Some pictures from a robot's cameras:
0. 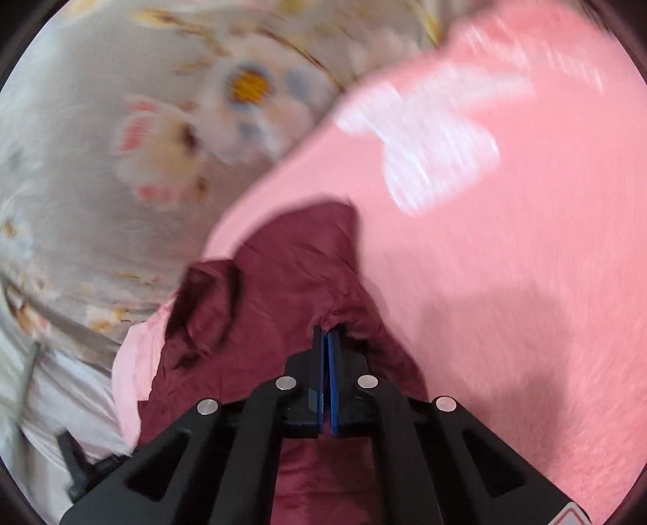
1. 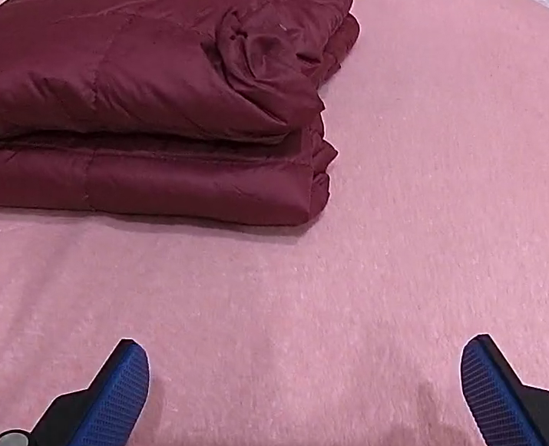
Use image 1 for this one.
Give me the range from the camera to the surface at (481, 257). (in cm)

18.4

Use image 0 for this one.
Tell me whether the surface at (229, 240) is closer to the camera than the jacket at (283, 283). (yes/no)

no

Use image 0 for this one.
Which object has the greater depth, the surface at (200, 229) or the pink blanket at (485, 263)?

surface at (200, 229)

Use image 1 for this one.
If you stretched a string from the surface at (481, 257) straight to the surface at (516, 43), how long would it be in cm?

28.7

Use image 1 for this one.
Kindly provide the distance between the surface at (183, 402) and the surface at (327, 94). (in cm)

20.8

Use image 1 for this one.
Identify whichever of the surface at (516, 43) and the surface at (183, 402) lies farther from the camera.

surface at (516, 43)

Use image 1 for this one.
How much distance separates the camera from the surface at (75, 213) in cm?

20.4

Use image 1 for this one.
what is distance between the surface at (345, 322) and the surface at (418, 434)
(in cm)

4.8

